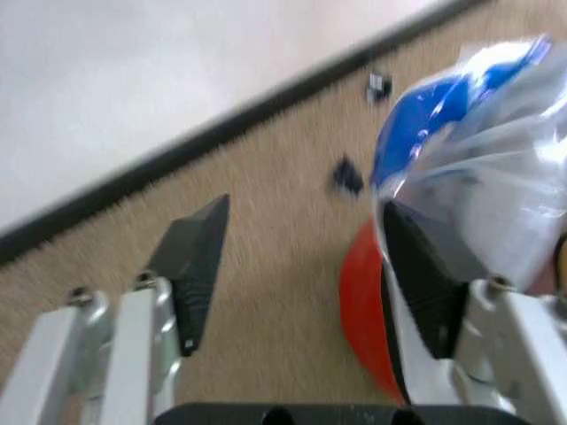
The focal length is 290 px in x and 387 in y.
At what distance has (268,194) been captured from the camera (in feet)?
1.50

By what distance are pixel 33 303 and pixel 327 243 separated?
0.41m

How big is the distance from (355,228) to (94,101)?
1.214 ft

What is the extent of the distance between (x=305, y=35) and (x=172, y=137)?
0.737 feet

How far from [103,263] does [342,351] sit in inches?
13.75

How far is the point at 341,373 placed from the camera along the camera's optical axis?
0.40m

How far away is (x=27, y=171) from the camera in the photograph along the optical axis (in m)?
0.33

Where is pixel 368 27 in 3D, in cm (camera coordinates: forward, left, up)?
(49.2, -14.9, 24.2)

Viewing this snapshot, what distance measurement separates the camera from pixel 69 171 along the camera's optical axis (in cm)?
36.2

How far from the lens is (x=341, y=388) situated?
1.295 ft

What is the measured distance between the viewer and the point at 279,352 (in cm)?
39.9

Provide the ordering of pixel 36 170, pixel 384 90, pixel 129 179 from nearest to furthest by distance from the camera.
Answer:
pixel 36 170
pixel 129 179
pixel 384 90

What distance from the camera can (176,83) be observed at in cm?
36.0

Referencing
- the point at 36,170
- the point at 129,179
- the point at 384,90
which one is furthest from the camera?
the point at 384,90

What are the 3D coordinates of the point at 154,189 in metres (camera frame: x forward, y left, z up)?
(0.440, 0.193, 0.029)

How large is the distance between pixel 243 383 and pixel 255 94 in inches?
12.63

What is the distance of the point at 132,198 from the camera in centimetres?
43.2

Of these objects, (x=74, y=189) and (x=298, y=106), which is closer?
(x=74, y=189)

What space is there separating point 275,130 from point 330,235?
0.529 ft

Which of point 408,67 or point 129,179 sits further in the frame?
point 408,67

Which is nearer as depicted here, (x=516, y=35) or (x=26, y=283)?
(x=26, y=283)

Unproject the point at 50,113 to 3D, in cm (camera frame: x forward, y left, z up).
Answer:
(29.8, 23.9, 7.9)

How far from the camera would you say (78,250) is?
1.329 feet
